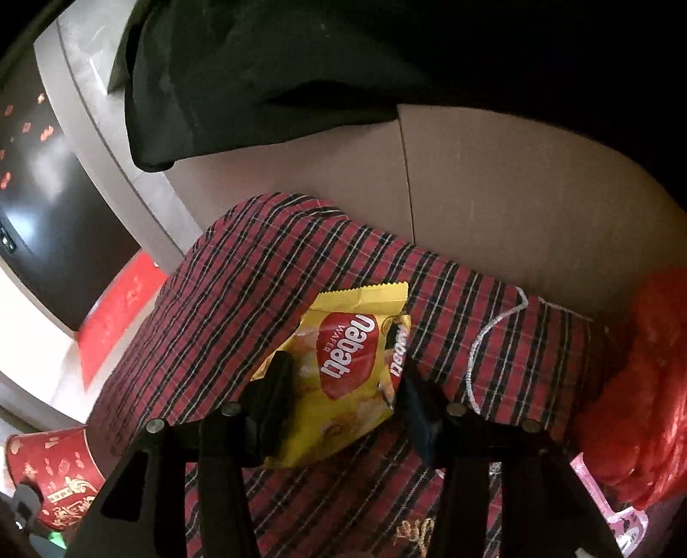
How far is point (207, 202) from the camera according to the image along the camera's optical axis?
367mm

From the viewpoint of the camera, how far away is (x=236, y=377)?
0.139m

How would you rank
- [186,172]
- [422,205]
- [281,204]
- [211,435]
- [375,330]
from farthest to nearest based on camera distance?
[186,172], [281,204], [422,205], [375,330], [211,435]

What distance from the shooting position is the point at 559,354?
3.92 inches

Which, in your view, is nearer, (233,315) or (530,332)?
(530,332)

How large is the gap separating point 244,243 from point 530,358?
198mm

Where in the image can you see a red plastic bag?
[635, 386]

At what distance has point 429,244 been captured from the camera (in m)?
0.166

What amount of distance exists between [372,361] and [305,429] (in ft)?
0.121

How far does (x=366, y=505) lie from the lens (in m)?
0.086

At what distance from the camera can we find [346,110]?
11.4cm

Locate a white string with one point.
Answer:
(478,338)

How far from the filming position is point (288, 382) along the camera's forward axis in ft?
0.322

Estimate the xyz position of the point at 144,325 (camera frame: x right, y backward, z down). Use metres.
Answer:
(-0.178, -0.190, 0.032)

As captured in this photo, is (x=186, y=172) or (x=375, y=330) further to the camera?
(x=186, y=172)

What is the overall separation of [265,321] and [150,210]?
459mm

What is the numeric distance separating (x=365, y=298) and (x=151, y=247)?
526 millimetres

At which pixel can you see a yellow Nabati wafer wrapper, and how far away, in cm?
(348, 378), 9.9 cm

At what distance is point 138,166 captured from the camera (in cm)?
19.6

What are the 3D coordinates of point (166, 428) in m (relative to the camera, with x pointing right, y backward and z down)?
(-0.057, -0.064, 0.045)
